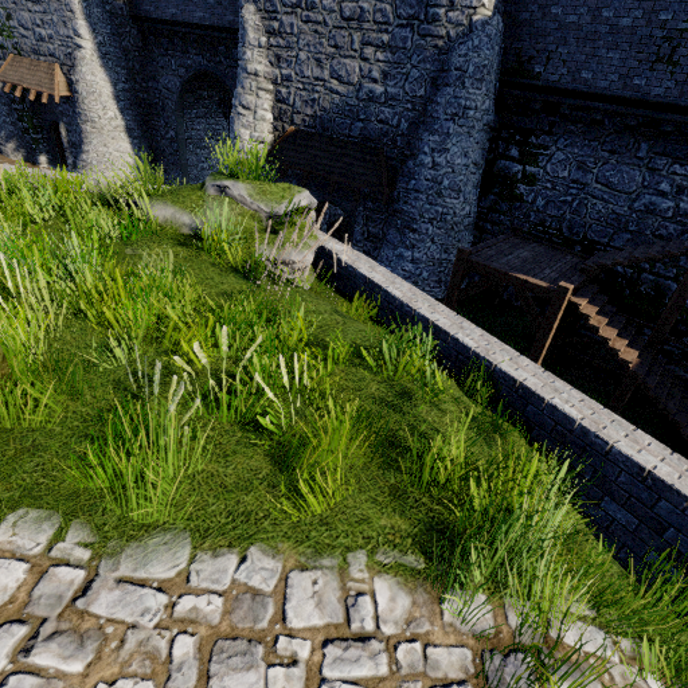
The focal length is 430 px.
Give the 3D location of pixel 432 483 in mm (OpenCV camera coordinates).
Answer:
(665, 1046, 3170)

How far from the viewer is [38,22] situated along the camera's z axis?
23360mm

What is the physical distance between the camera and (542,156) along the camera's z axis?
14955 millimetres

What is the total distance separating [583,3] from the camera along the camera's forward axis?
12459 millimetres

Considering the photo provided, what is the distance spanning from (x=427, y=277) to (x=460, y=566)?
1439 centimetres

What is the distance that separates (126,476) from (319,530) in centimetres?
134

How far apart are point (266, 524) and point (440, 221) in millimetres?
14388

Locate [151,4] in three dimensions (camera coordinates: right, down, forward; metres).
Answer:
(-9.62, -17.01, 22.56)

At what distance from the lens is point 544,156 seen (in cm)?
1490

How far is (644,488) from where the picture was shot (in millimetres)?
3916

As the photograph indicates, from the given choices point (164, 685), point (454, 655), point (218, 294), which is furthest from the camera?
point (218, 294)

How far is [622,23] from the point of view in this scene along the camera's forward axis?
39.4 ft

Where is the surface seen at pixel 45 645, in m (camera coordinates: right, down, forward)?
(-1.54, 1.56, 2.26)

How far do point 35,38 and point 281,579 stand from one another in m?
31.8

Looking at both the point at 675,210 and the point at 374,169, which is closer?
the point at 675,210

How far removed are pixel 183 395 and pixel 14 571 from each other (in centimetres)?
172

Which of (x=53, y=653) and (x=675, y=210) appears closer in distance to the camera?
(x=53, y=653)

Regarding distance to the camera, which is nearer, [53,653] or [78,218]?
[53,653]

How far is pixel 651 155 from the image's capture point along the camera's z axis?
42.3 feet

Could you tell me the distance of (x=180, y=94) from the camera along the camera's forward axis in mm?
24343

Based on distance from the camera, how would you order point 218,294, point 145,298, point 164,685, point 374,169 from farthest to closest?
1. point 374,169
2. point 218,294
3. point 145,298
4. point 164,685

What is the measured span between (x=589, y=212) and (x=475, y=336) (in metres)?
12.0

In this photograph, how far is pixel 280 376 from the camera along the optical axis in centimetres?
446
